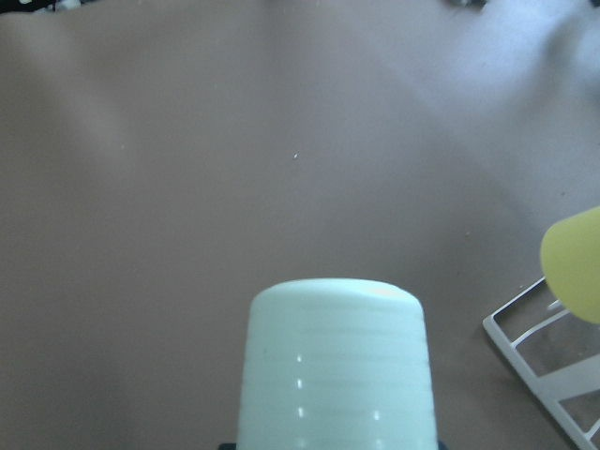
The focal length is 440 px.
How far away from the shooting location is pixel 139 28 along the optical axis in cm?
50.7

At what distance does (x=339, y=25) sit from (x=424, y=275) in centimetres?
34.6

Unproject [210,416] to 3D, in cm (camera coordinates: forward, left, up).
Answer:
(30.7, 6.3, -13.3)

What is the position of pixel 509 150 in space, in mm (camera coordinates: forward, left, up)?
(475, -228, 84)

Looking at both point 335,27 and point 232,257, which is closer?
point 232,257

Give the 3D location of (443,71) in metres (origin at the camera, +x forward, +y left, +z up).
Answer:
(0.530, -0.174, 0.190)

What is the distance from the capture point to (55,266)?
13.77 inches

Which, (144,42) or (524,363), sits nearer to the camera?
(524,363)

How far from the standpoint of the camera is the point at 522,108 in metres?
0.51

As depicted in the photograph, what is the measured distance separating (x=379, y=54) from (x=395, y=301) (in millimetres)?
486

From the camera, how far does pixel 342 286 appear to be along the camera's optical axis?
10.8cm

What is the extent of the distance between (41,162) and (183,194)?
0.13m

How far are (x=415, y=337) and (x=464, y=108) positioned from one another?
1.486 feet

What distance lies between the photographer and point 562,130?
50.1cm

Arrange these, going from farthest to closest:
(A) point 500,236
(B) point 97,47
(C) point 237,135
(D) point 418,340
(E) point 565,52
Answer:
(E) point 565,52 → (B) point 97,47 → (C) point 237,135 → (A) point 500,236 → (D) point 418,340

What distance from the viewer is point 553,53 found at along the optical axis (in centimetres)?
57.5

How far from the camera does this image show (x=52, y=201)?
38.0 cm

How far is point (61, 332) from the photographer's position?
324 millimetres

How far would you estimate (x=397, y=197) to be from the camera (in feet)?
1.40

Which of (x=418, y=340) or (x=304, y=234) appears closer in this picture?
(x=418, y=340)

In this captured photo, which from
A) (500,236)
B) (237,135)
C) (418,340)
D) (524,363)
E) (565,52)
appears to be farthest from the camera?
(565,52)

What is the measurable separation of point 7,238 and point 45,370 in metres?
0.12

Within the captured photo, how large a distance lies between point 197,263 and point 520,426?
11.09 inches
